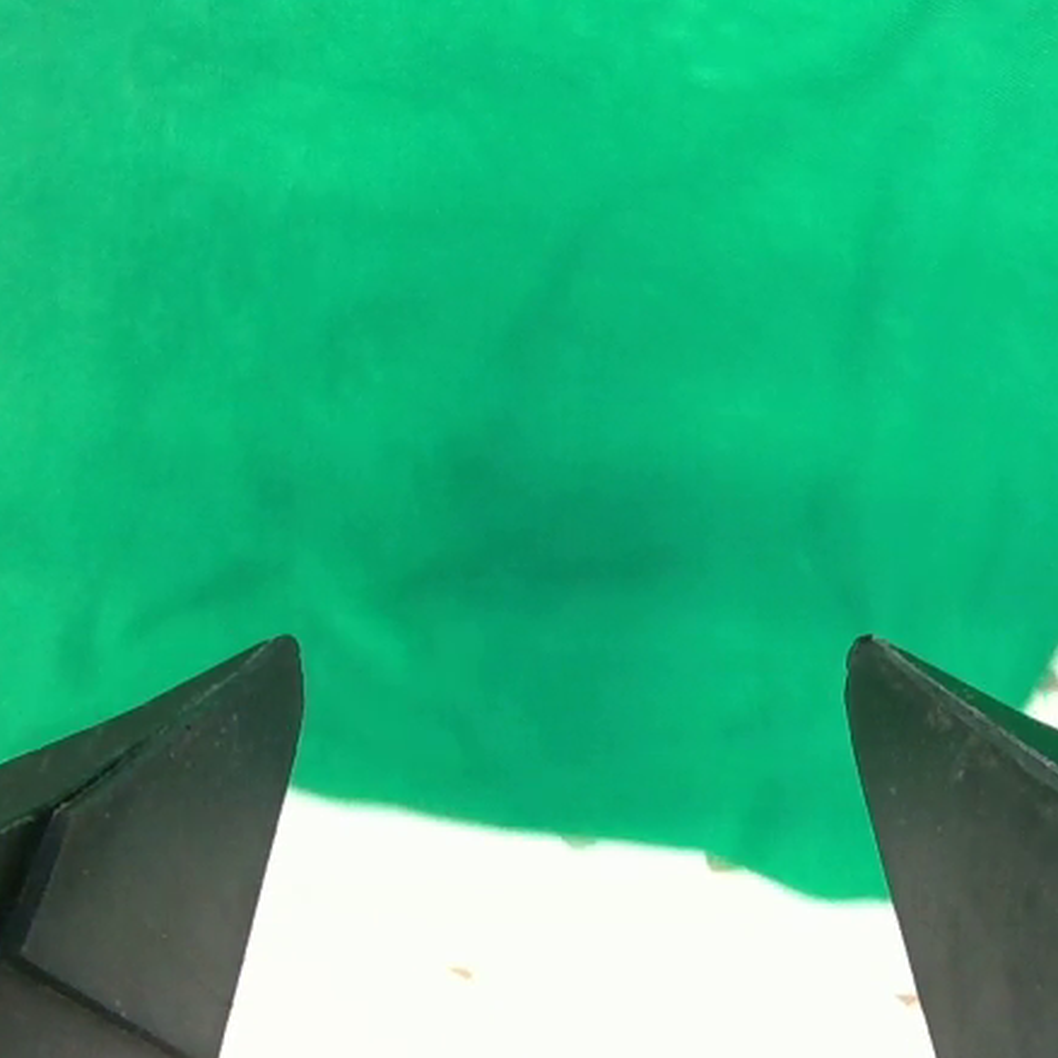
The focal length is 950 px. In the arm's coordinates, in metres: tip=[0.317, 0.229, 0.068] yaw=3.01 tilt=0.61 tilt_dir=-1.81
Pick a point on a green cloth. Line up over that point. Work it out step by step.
Green cloth: pixel (574, 343)
Going straight down, the gripper lands at: (554, 568)
Gap right in the image ~ 0.004 m
Gap up in the image ~ 0.047 m
Image right, in the arm's axes = (cos(yaw), sin(yaw)) = (cos(3.01), sin(3.01)) = (-0.991, 0.131)
Image up, in the arm's axes = (-sin(yaw), cos(yaw)) = (-0.131, -0.991)
Move = gap right * image right + gap up * image up = 0.004 * (-0.991, 0.131) + 0.047 * (-0.131, -0.991) = (-0.010, -0.046) m
Goal = tip + move = (0.317, 0.229) + (-0.010, -0.046) = (0.307, 0.183) m
Length of the move = sqrt((-0.010)**2 + (-0.046)**2) = 0.047 m
Already lined up (within 0.02 m)? 0.047 >= 0.02, so no
